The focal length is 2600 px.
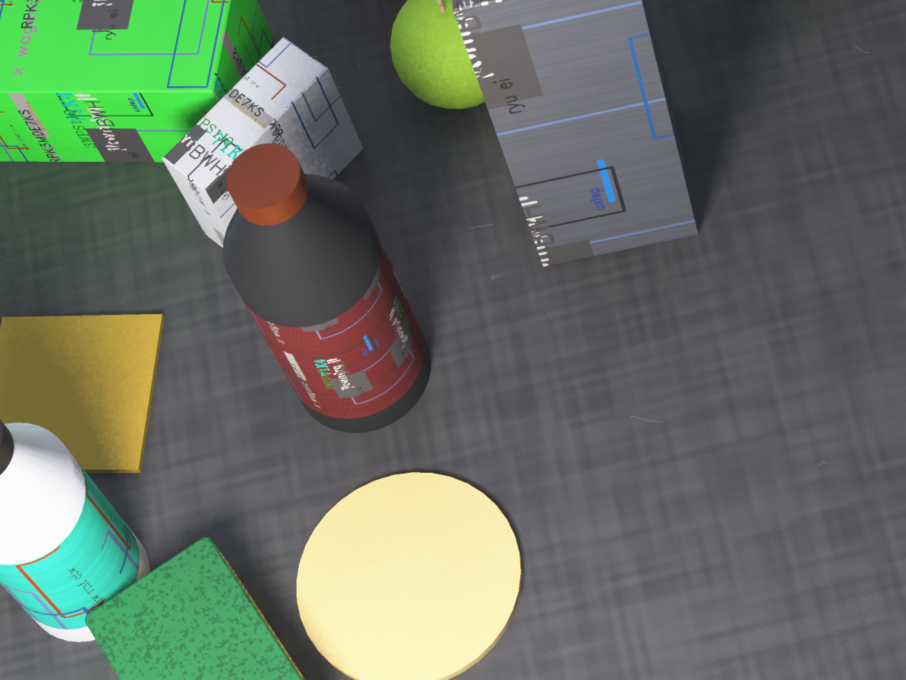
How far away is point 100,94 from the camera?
1198 mm

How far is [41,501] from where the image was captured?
1044 mm

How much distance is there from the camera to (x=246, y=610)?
108.8 centimetres

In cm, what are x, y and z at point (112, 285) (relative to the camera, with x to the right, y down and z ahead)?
(-15.9, -2.5, 122.1)

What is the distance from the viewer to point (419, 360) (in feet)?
3.760

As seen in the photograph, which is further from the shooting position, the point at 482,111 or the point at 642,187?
the point at 482,111

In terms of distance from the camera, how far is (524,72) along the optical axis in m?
1.043

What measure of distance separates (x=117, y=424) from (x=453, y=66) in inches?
8.77

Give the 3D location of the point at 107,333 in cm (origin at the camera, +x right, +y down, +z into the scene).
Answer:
(-16.0, -0.3, 120.5)

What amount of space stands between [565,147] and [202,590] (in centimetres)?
24.1

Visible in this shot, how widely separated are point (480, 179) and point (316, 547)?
0.638 ft

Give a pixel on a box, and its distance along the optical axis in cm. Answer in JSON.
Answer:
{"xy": [260, 114], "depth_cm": 116.2}

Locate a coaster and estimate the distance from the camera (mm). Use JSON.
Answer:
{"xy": [409, 579], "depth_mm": 1116}

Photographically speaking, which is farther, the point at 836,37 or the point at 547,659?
the point at 836,37

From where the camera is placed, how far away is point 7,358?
1.210 metres

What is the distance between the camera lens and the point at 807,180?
46.12 inches

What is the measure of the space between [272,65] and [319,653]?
0.266m

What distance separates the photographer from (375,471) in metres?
1.148

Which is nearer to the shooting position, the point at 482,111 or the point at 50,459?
the point at 50,459
